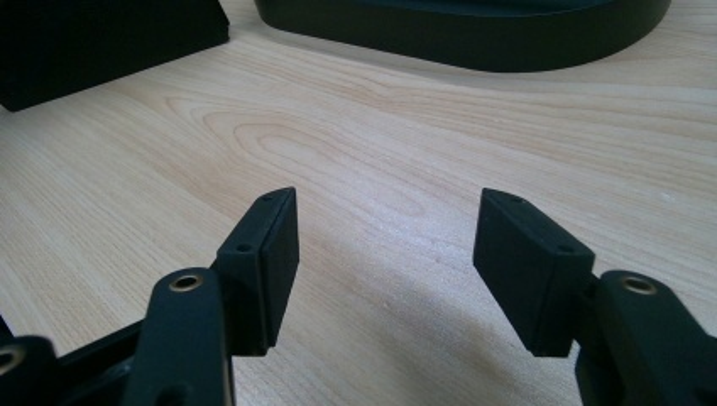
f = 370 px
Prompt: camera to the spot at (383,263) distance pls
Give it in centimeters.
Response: 14.1 cm

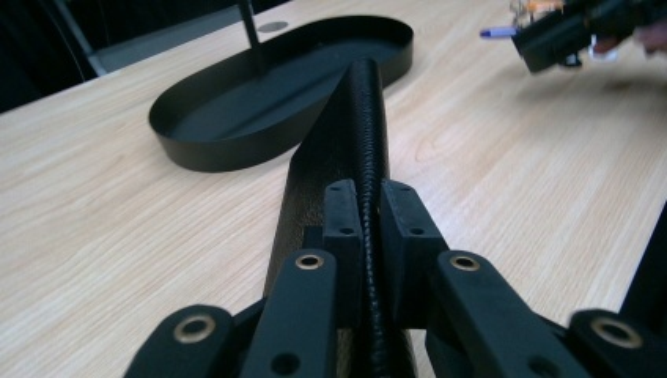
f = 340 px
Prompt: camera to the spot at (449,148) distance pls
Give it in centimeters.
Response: 26.3 cm

